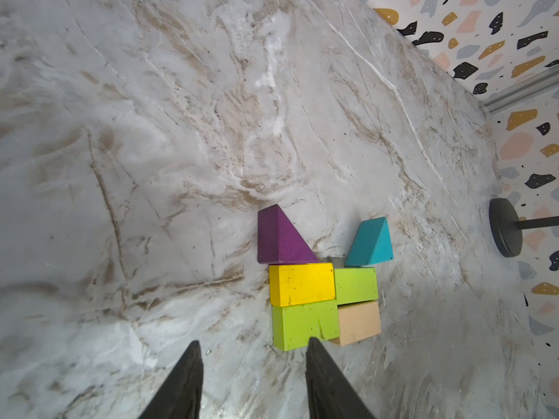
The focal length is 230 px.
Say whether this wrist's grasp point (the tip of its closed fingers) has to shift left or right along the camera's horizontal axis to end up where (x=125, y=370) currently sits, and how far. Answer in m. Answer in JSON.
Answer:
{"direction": "left", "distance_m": 0.079}

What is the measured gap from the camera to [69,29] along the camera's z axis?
141 millimetres

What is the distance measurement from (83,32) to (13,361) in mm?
185

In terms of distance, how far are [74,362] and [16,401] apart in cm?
2.5

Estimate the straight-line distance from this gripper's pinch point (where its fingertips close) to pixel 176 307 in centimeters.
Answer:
8.1

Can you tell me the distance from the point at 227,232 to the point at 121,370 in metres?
0.104

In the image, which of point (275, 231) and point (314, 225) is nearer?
point (275, 231)

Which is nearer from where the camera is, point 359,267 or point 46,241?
point 46,241

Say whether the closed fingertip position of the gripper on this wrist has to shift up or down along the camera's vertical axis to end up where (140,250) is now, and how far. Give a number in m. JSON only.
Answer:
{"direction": "up", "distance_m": 0.029}

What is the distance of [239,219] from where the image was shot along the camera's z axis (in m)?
0.188

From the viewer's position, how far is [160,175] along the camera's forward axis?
158 mm

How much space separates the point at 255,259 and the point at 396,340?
0.657 ft

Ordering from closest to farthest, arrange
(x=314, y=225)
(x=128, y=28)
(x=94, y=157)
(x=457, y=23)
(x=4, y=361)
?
1. (x=4, y=361)
2. (x=94, y=157)
3. (x=128, y=28)
4. (x=314, y=225)
5. (x=457, y=23)

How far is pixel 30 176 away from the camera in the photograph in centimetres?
11.7

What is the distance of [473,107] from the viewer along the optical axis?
1.898 feet

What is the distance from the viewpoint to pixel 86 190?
0.429 ft

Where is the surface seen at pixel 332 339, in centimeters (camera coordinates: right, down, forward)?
(4.6, 11.0, 21.5)

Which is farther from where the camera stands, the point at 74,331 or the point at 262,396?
the point at 262,396

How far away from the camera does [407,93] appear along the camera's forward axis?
1.334 feet

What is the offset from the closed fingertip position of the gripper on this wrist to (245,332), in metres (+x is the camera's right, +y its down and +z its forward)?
(-0.016, 0.033, 0.081)

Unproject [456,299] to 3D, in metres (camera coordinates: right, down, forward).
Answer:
(0.259, 0.125, 0.376)

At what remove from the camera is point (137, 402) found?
4.97 inches

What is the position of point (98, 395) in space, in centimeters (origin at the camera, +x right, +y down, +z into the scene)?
(-10.0, 9.6, 11.6)

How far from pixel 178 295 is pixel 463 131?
0.601 m

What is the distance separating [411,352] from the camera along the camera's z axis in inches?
11.36

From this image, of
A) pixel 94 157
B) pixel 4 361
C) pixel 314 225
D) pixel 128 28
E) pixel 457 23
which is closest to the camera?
pixel 4 361

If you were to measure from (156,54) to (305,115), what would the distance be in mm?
148
